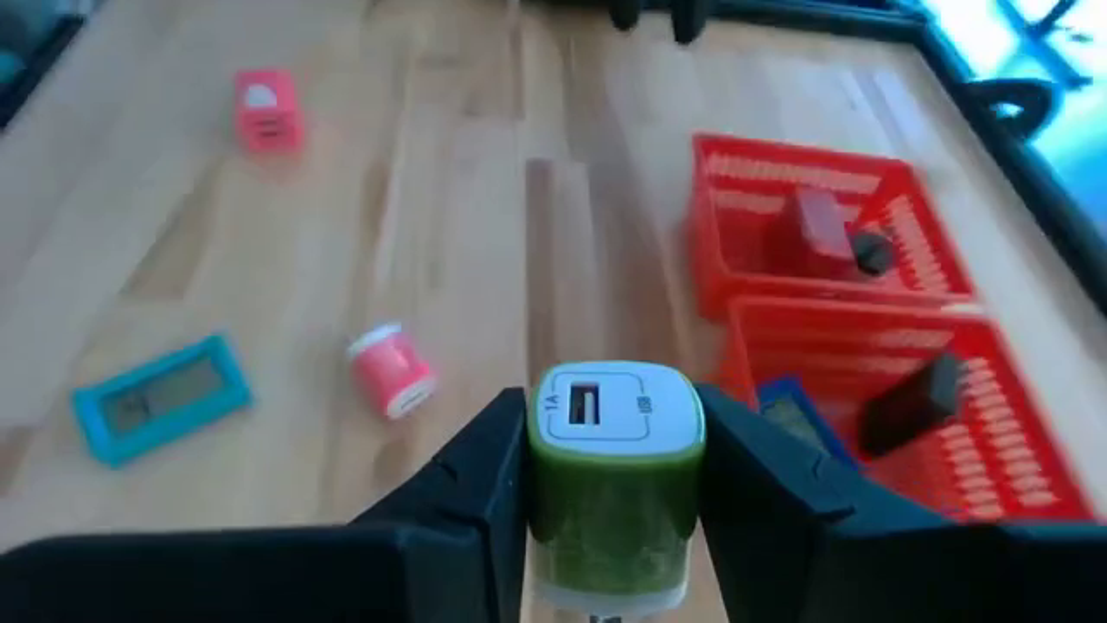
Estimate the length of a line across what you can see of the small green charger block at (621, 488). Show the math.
True size ≈ 2.5 cm
Edges: (533, 488), (696, 488)
Size in pixels = 696 - 533 = 163 px
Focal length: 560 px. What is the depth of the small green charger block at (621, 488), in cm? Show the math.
Depth = focal length * true size / size in pixels = 560 * 2.5 / 163 = 8.6 cm
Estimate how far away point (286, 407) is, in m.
0.272
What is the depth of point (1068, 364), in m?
0.364
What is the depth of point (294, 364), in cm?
28.6
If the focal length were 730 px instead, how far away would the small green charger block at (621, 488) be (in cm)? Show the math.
Depth = focal length * true size / size in pixels = 730 * 2.5 / 163 = 11.2 cm
